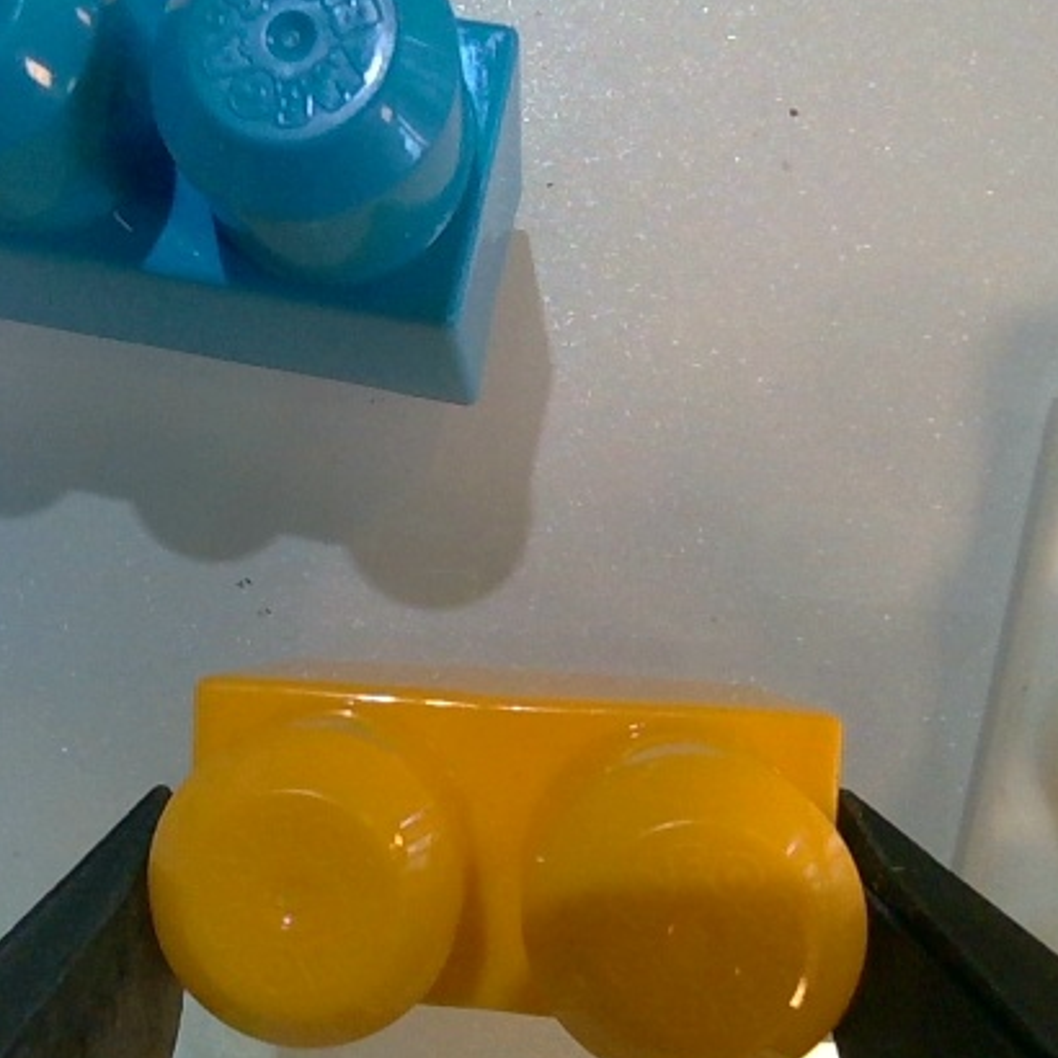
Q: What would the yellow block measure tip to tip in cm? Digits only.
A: 5.7
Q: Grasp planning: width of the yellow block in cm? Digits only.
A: 2.9
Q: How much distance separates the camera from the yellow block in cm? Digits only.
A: 9.5
